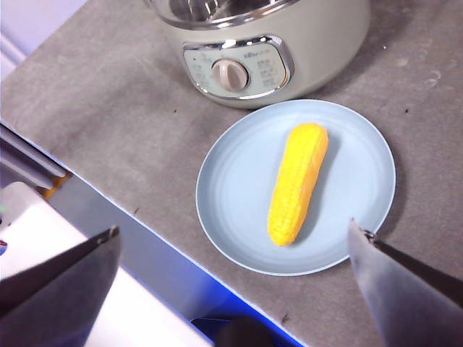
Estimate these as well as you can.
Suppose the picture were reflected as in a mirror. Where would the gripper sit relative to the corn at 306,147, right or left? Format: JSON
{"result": "right"}
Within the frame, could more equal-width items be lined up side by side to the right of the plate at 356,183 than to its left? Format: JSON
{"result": "no"}
